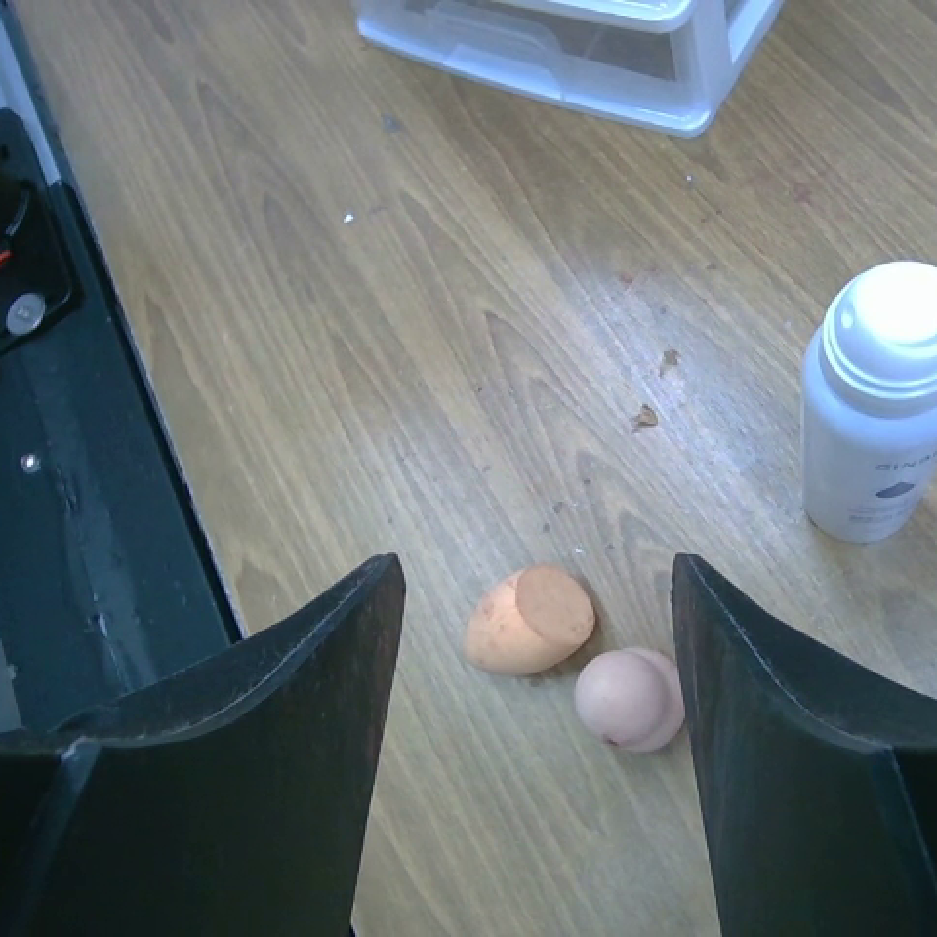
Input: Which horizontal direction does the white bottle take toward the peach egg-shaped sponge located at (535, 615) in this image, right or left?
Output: left
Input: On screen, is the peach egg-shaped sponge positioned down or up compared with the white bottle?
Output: down
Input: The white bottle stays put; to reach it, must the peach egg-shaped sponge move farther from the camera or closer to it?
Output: closer
